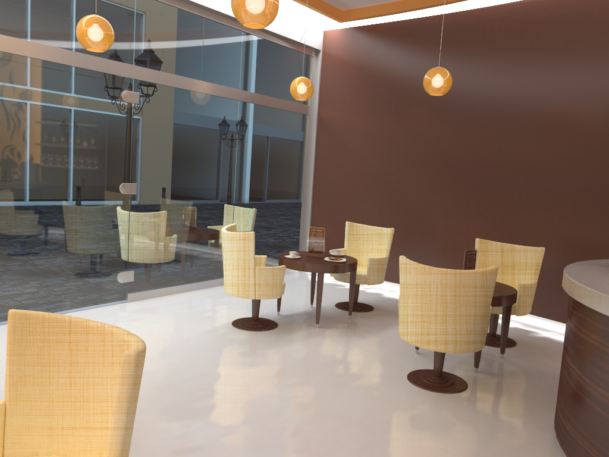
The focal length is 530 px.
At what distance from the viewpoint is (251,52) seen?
714 cm

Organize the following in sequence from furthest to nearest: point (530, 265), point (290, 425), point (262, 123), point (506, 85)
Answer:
1. point (262, 123)
2. point (506, 85)
3. point (530, 265)
4. point (290, 425)

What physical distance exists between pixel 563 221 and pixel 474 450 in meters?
3.63

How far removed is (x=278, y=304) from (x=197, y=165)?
2072 mm

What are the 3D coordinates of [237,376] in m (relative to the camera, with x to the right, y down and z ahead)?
(-0.52, 1.15, 4.11)

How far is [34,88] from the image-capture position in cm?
494

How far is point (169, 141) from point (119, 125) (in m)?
0.68

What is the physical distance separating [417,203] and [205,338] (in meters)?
3.72

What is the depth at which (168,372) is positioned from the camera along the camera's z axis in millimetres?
4100

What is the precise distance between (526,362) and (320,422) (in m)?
2.40

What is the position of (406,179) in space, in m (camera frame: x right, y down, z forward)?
(1.44, -0.69, 7.43)

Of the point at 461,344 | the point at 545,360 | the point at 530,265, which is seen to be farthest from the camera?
the point at 530,265

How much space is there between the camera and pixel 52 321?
205 centimetres

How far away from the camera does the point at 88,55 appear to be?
17.4 feet

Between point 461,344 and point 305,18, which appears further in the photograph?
point 305,18

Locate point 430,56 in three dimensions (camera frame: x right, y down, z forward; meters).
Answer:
(1.71, -2.32, 7.12)

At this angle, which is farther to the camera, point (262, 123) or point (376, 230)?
point (262, 123)

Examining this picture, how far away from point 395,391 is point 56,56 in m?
4.34

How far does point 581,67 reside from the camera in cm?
577

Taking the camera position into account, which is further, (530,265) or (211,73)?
(211,73)

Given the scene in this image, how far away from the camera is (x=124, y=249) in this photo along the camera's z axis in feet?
19.4

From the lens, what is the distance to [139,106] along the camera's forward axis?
5857 mm

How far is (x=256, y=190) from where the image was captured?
7.53 metres
